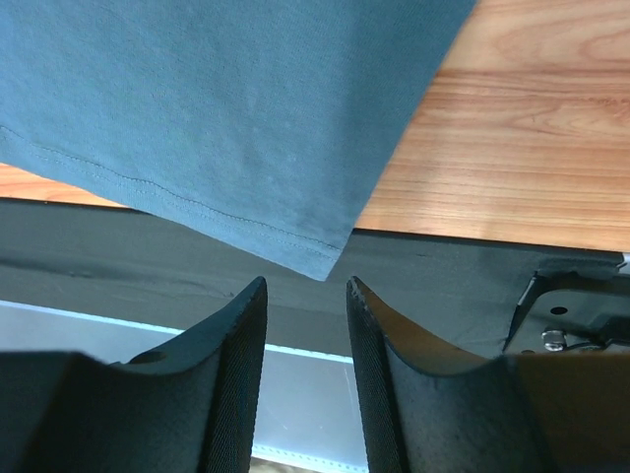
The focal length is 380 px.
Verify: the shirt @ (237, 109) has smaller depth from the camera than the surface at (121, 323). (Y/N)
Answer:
Y
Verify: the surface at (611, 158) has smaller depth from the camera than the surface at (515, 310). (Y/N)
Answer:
Y
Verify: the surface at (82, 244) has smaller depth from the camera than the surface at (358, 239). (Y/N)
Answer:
N
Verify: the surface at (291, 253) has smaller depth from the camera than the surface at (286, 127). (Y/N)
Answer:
N
